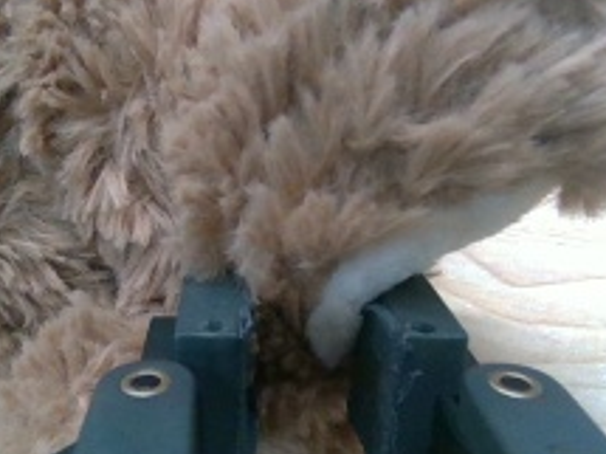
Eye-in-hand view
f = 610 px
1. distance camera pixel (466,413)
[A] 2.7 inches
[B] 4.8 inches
[A]
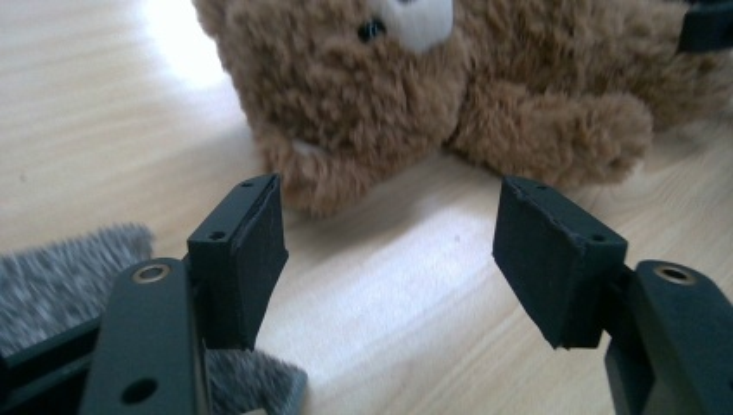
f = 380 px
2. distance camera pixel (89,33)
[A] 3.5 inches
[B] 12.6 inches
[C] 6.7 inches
[B]
